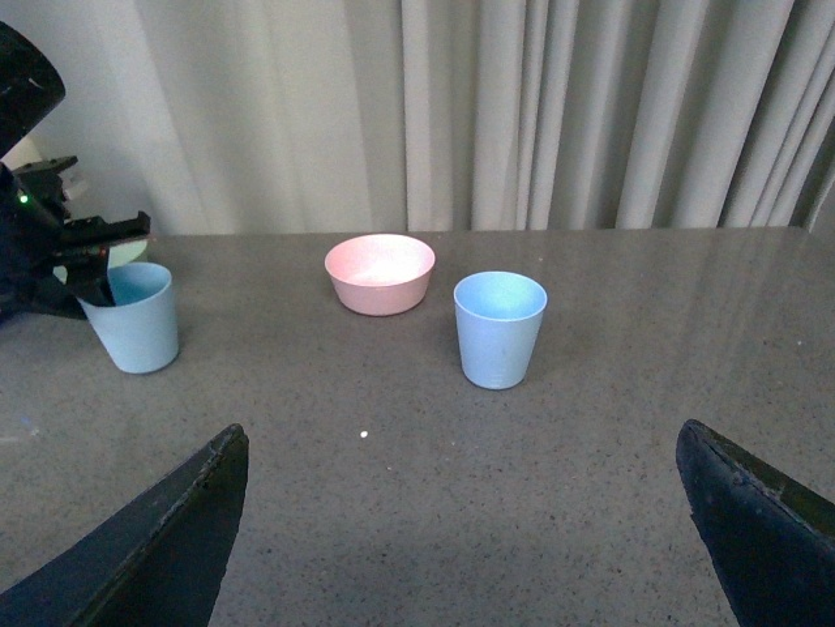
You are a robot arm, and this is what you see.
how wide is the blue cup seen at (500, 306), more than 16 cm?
No
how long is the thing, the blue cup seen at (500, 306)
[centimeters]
close to 10.5 cm
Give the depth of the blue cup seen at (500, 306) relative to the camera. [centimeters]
Roughly 47.8 cm from the viewpoint.
